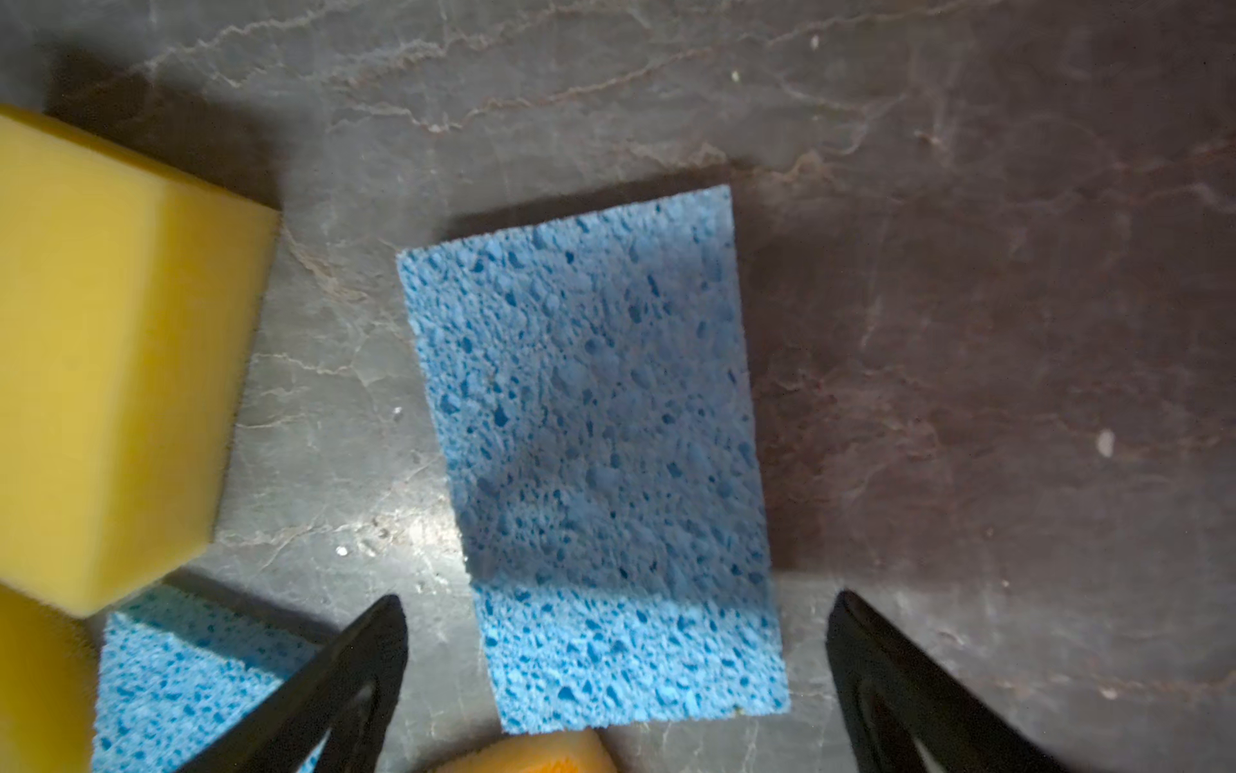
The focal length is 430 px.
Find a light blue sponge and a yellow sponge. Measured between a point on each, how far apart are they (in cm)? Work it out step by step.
Light blue sponge: at (577, 323), depth ≈ 10.0 cm
Yellow sponge: at (135, 253), depth ≈ 8.8 cm
Difference in the image plane ≈ 8.9 cm
Depth difference = 10.0 - 8.8 = 1.2 cm
Straight-line distance = √(difference in the image plane² + depth difference²) = √(8.9² + 1.2²) = 9.0 cm
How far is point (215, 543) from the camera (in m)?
0.131
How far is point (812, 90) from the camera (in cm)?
9.9
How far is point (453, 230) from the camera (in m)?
0.112
